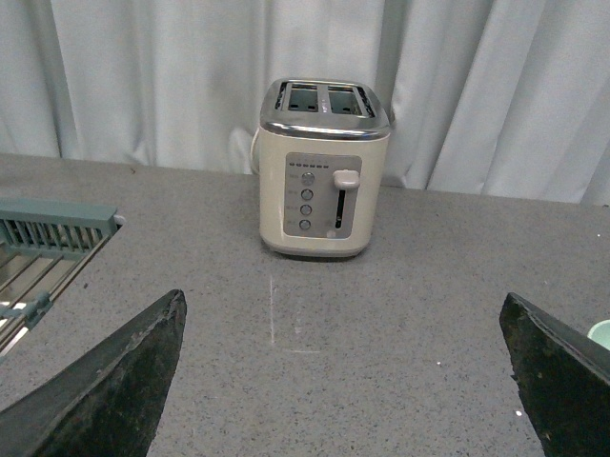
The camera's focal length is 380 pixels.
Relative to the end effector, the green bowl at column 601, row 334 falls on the right.
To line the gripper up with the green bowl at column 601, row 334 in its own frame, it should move 0.274 metres to the right and 0.196 metres down.
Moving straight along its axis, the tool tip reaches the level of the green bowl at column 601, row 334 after 0.184 metres.
